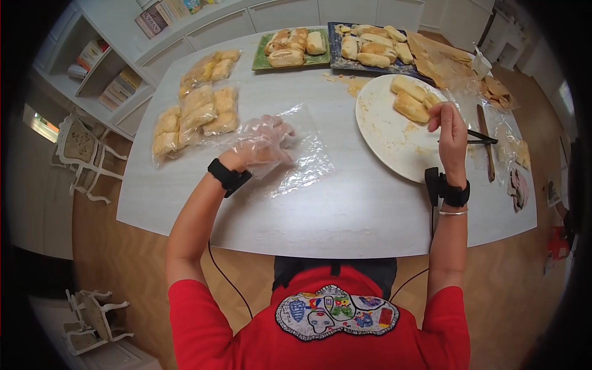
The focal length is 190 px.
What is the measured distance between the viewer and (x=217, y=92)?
46.9 centimetres

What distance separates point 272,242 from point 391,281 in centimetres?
42.4

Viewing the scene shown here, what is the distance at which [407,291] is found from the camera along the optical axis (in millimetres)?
910

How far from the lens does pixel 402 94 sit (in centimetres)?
36.3

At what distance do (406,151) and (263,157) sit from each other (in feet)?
0.982

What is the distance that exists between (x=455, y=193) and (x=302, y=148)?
1.054ft

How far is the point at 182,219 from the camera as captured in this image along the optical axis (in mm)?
265

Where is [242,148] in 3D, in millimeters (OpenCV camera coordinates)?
(-85, -60, 287)

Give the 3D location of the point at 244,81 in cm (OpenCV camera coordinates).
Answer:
(-15.6, -31.7, 49.3)

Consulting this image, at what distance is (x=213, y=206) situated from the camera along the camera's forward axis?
27.7 centimetres

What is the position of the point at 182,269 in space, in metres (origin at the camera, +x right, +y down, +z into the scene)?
(-0.180, 0.131, 0.236)

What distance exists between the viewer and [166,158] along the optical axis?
0.456m

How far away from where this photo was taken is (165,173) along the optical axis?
45.2 cm

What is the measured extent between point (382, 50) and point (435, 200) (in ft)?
1.459

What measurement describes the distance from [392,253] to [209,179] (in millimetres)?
365

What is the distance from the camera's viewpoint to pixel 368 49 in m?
0.417

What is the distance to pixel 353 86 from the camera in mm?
431

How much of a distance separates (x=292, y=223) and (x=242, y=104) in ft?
1.116
